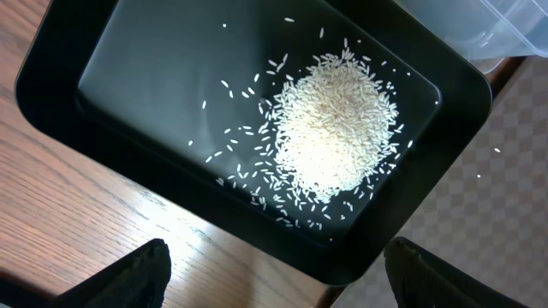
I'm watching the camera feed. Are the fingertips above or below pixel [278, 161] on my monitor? below
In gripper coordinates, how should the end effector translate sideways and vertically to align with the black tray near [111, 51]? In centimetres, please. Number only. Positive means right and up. -11.9, 5.1
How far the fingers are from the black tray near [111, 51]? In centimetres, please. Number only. 19.2
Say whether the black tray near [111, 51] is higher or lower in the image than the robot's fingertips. higher
